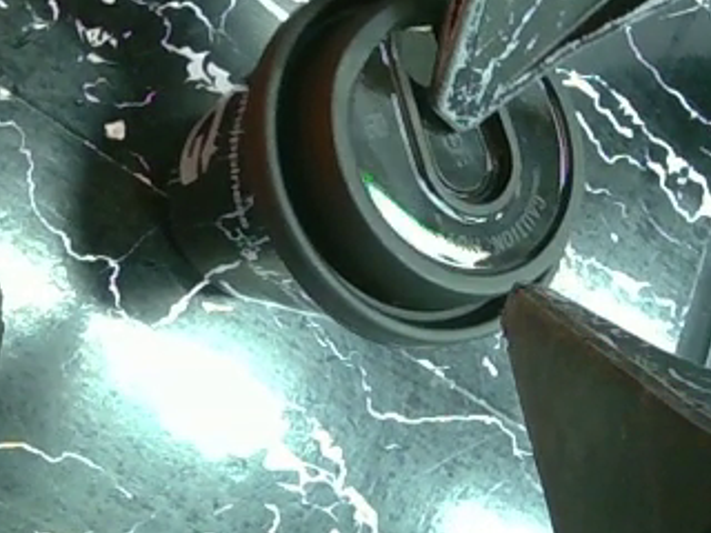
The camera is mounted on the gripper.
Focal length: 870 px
How far is the spot at (223, 198) to the spot at (654, 103) in centimeters? Reply in plain English.
The real-world distance between the spot at (223, 198) and the spot at (654, 103) is approximately 25.1 centimetres.
what is distance of the spot at (705, 440) to the camera
Measure in centimeters. Reply in plain English.
The spot at (705, 440) is at a depth of 9.0 centimetres.
What's the distance from my viewpoint to the spot at (125, 129) in centimeters? Reply in plain English.
The distance between the camera and the spot at (125, 129) comes out to 26.4 centimetres.
I'd like the distance from the camera to the spot at (223, 198). Measure in centimeters. Reply in plain English.
The estimated depth of the spot at (223, 198) from the camera is 21.8 centimetres.
Tell me the distance from the camera to the spot at (409, 116). Measure in centimeters. Reply in plain English.
From where the picture was taken, the spot at (409, 116) is about 18.4 centimetres away.
How far from the camera would you say the spot at (654, 103) is in centimeters? Reply in plain English.
The scene depth at the spot at (654, 103) is 39.7 centimetres.
is the camera less than 20 centimetres away from the spot at (676, 376)
yes
Calculate the distance from the spot at (409, 116) to the spot at (125, 129). Measure in centimeters. Reply in plain English.
Between the spot at (409, 116) and the spot at (125, 129), the distance is 11.6 centimetres.
